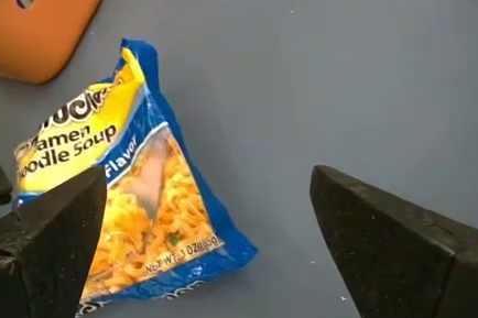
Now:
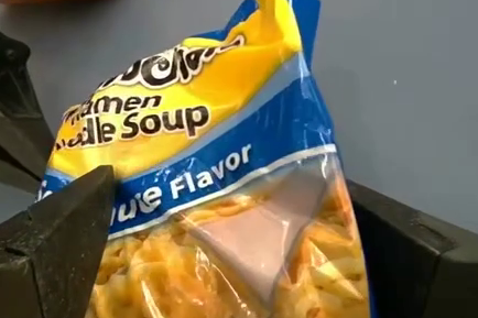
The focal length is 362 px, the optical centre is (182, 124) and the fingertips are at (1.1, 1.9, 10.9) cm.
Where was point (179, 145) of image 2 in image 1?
[103, 149]
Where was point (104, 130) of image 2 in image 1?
[61, 156]
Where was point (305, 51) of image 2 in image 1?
[149, 81]
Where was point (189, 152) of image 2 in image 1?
[109, 150]
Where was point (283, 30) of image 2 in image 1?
[134, 73]
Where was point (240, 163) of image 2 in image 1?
[134, 147]
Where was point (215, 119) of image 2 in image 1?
[119, 130]
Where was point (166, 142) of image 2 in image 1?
[97, 150]
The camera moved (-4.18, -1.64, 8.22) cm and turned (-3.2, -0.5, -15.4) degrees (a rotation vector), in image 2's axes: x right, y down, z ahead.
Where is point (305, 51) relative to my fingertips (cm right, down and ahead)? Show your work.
In image 1: (149, 81)
Lens distortion: small
Without the rotation = (149, 81) rotated by (3.2, 0.5, 15.4) degrees = (167, 54)
Disparity in x = 167 - 305 = -138 px
Pixels from centre = 167 - 182 = -15 px
Depth = (focal length * move right - pixels from centre * move ahead) / disparity = (362 * (-4.18) - (-15) * 8.22) / (-138) = (-1513.16 - (-123.3)) / (-138) = -1389.86 / (-138) = 10.1 cm
Right of the camera = (x - centre x) * depth / focal length = (305 - 182) * 10.1 / 362 = 3.4 cm
Down from the camera = (y - centre y) * depth / focal length = (51 - 124) * 10.1 / 362 = -2.0 cm
From the fingertips = (right, down, depth) - fingertips = (3.4, -2.0, 10.1) - (1.1, 1.9, 10.9) = (2.3, -3.9, -0.8) cm
Would the fingertips close on that exact spot? no
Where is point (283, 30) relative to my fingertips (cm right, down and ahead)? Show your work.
In image 1: (134, 73)
Lens distortion: small
Without the rotation = (134, 73) rotated by (3.2, 0.5, 15.4) degrees = (155, 42)
Disparity in x = 155 - 283 = -128 px
Pixels from centre = 155 - 182 = -27 px
Depth = (focal length * move right - pixels from centre * move ahead) / disparity = (362 * (-4.18) - (-27) * 8.22) / (-128) = (-1513.16 - (-221.94)) / (-128) = -1291.22 / (-128) = 10.1 cm
Right of the camera = (x - centre x) * depth / focal length = (283 - 182) * 10.1 / 362 = 2.8 cm
Down from the camera = (y - centre y) * depth / focal length = (30 - 124) * 10.1 / 362 = -2.6 cm
From the fingertips = (right, down, depth) - fingertips = (2.8, -2.6, 10.1) - (1.1, 1.9, 10.9) = (1.7, -4.5, -0.8) cm
Would the fingertips close on that exact spot? no
